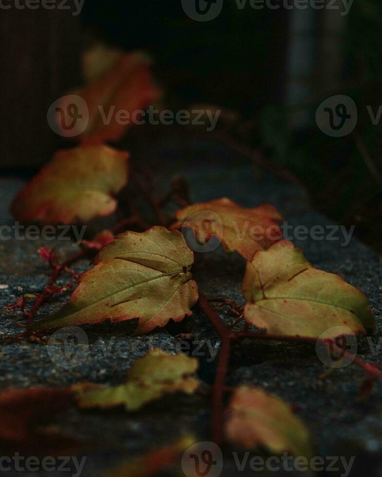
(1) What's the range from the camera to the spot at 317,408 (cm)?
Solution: 30.9 cm
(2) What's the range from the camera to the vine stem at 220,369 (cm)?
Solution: 30.7 cm
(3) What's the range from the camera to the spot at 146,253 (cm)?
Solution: 35.9 cm
